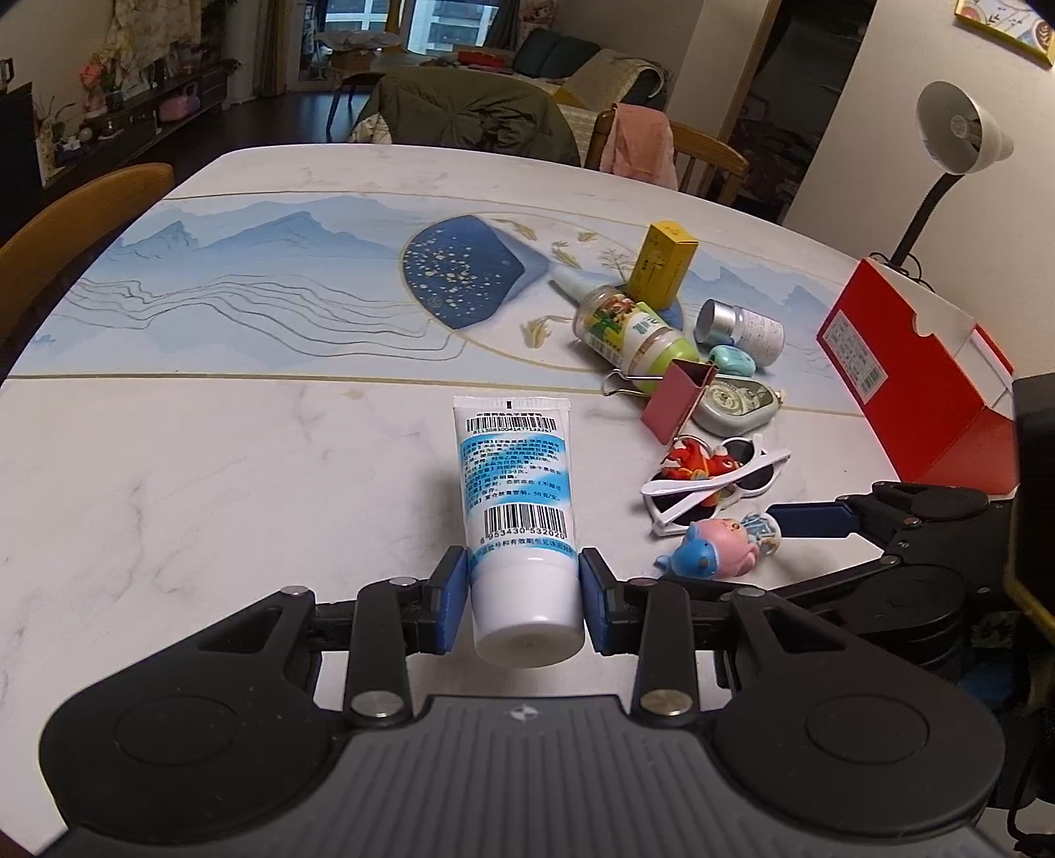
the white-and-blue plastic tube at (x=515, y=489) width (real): 3.4 centimetres
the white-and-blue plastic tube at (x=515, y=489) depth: 15.8 centimetres
